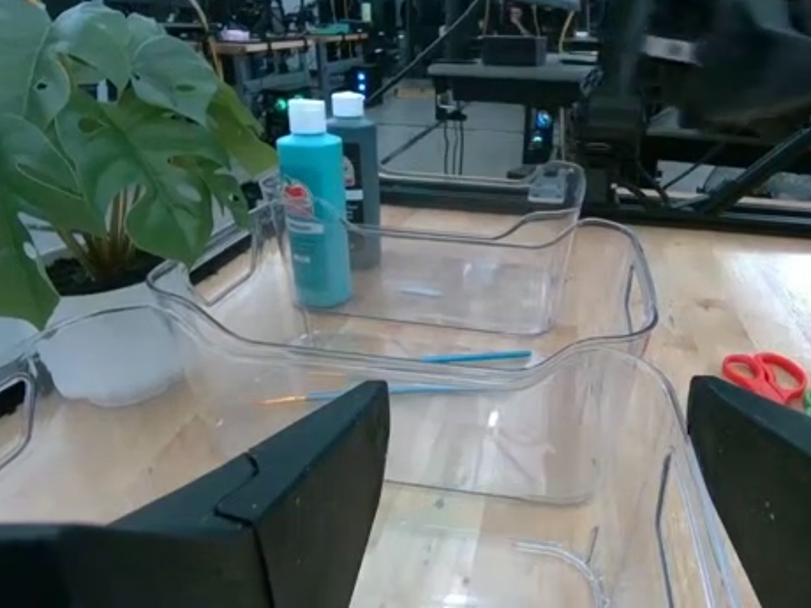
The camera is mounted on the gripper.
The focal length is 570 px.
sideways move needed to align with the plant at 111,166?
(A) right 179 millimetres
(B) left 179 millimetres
(B) left 179 millimetres
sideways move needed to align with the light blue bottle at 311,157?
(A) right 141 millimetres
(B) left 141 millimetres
(B) left 141 millimetres
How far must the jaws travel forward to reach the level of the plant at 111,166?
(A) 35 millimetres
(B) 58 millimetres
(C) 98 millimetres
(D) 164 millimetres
(D) 164 millimetres
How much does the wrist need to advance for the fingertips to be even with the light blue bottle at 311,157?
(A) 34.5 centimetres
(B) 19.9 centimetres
(A) 34.5 centimetres
